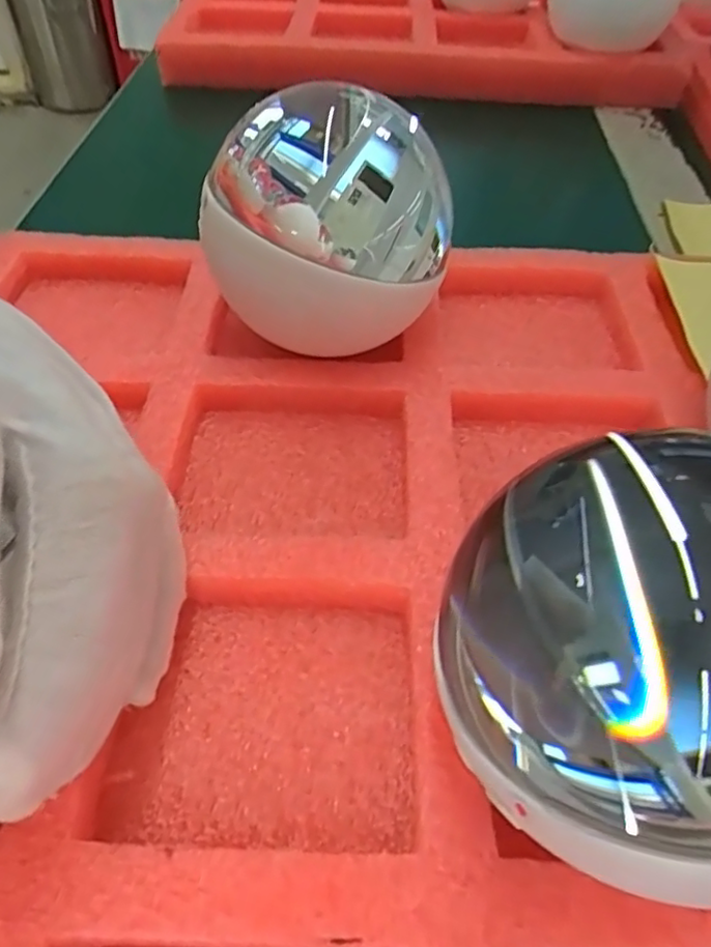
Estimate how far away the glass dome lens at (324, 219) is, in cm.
18.2
